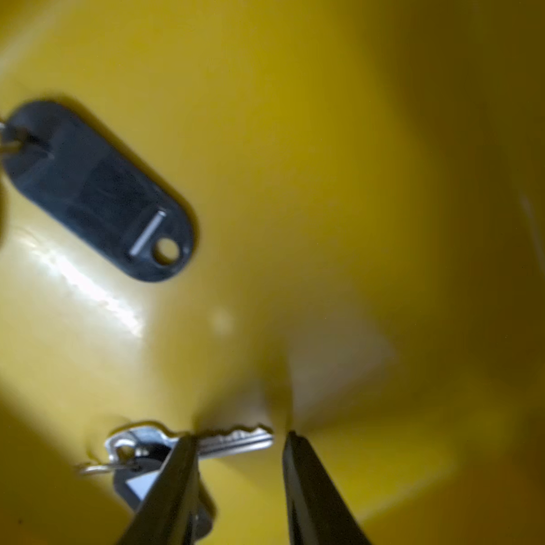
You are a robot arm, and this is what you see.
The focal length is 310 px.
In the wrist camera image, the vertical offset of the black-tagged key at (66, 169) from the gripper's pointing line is 7.6 centimetres up.
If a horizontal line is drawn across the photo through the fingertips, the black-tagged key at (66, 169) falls above it.
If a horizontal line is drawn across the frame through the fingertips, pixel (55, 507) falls below it.
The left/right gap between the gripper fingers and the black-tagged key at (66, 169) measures 4.2 centimetres to the left.
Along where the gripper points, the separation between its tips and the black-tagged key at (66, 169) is 1.2 centimetres.
